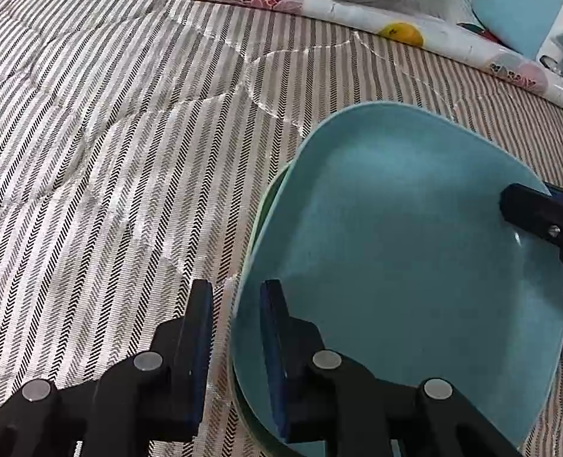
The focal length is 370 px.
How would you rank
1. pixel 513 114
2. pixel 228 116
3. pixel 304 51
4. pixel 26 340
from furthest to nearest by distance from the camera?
1. pixel 513 114
2. pixel 304 51
3. pixel 228 116
4. pixel 26 340

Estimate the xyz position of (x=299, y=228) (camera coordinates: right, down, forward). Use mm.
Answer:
(7, 0, 142)

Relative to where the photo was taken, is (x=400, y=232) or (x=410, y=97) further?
(x=410, y=97)

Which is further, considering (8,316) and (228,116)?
(228,116)

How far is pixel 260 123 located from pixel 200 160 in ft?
0.138

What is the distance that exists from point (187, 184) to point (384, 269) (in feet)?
0.332

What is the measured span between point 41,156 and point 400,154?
0.183 m

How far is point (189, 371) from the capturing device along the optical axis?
0.254 feet

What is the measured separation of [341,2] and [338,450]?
0.919ft

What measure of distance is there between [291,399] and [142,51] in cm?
22.1

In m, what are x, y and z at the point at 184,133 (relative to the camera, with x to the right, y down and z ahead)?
(-0.051, -0.051, 0.186)

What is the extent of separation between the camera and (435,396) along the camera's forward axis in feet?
0.233

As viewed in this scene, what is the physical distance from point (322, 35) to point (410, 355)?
221 millimetres

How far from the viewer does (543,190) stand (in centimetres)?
14.7

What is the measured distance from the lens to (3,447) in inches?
1.84

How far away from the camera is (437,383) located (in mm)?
75

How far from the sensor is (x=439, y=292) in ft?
0.491

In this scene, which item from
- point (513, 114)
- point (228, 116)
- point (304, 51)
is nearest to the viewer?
point (228, 116)

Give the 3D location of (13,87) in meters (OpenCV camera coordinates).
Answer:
(-0.174, -0.091, 0.178)

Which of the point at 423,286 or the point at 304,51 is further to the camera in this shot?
the point at 304,51

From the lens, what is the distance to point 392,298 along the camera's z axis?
0.479 feet

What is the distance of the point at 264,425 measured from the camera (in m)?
0.109

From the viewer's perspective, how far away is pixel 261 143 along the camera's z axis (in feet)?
0.634
